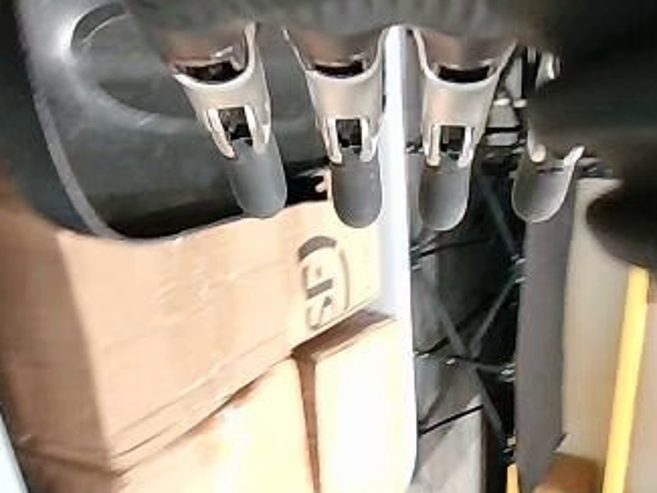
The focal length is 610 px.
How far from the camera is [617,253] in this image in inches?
2.59

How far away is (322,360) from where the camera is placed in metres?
0.432

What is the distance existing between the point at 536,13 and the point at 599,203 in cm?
2.1

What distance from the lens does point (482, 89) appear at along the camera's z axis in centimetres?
13.2

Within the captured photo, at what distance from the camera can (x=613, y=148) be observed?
61 mm

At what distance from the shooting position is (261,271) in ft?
1.251

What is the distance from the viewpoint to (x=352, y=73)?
13.3cm

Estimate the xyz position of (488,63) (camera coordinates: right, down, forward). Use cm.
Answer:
(3.0, -3.4, 11.7)

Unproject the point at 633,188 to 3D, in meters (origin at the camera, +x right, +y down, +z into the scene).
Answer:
(0.032, -0.006, 0.062)

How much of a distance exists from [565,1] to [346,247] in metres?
0.425

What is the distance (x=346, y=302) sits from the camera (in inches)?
19.29

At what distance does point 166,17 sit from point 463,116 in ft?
0.220

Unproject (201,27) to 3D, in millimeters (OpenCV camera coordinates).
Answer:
(-19, -34, 103)

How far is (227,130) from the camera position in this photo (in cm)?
15.0

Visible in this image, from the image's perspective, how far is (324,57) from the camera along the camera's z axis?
120 millimetres
